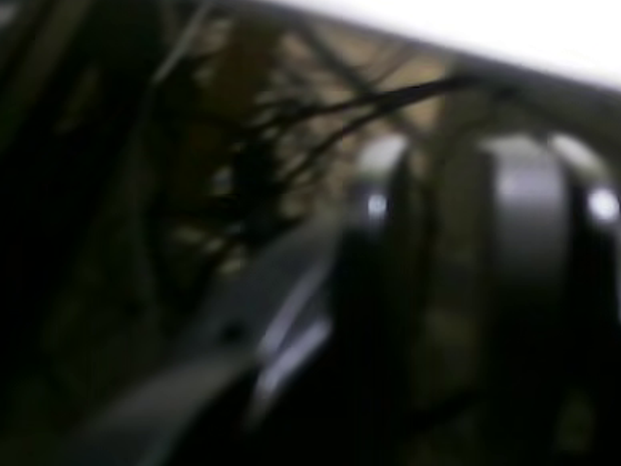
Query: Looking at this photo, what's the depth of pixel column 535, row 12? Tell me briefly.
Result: The z-distance from the camera to pixel column 535, row 12 is 21.1 cm.
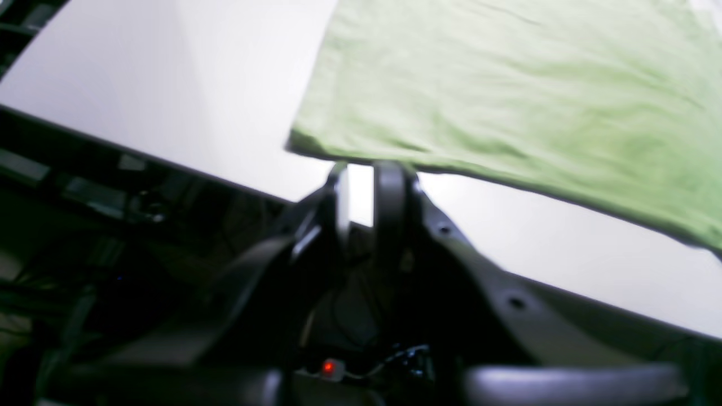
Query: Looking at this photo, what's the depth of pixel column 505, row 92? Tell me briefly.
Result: The z-distance from the camera to pixel column 505, row 92 is 27.4 cm.
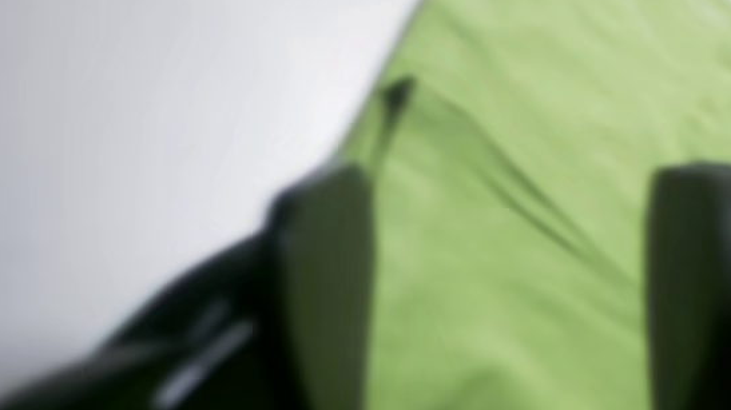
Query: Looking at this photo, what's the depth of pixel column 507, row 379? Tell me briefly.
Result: The z-distance from the camera to pixel column 507, row 379 is 18.9 cm.
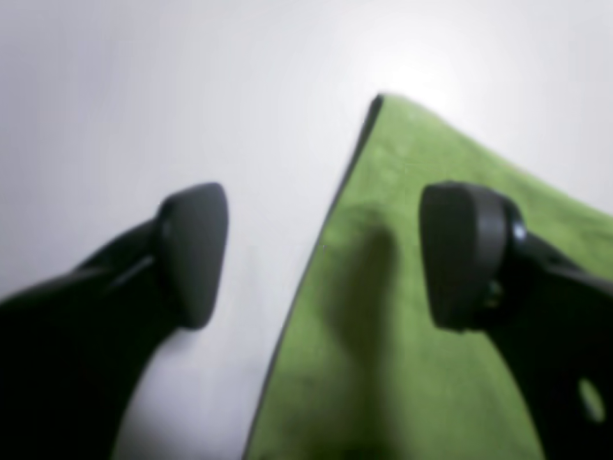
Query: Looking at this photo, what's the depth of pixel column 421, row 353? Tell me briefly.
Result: The z-distance from the camera to pixel column 421, row 353 is 14.2 cm.
